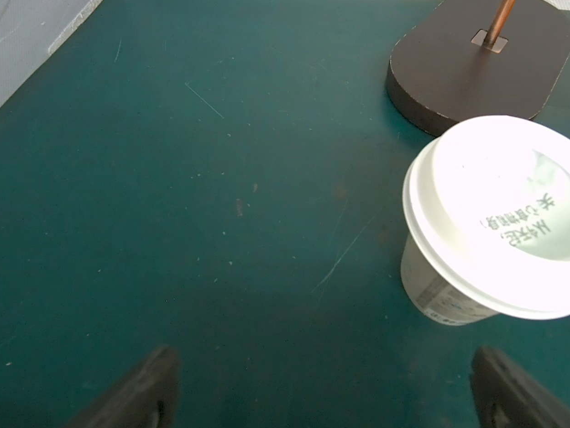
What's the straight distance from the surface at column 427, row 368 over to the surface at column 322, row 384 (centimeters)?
4.9

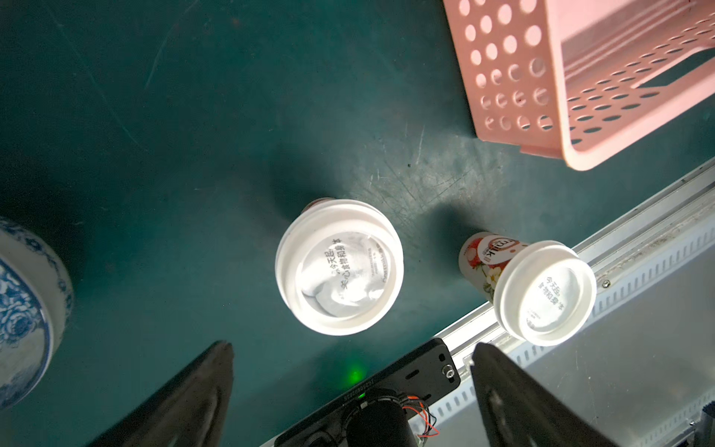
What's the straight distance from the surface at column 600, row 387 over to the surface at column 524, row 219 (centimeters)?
31.6

